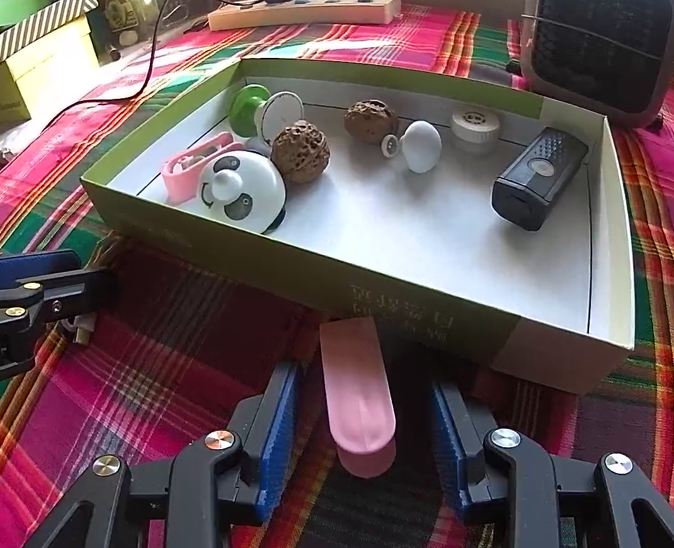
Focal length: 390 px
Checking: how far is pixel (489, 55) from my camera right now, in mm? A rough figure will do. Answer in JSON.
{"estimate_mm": 302}

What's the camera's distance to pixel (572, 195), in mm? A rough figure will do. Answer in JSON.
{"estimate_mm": 170}

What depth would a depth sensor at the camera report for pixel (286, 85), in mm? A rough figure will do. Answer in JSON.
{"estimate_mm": 241}

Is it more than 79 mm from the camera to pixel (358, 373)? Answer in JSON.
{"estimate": true}

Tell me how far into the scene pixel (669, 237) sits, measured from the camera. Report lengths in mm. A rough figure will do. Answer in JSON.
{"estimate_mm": 151}

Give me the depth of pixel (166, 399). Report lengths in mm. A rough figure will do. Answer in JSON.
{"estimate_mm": 129}

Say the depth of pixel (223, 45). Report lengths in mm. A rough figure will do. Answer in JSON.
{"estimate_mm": 387}

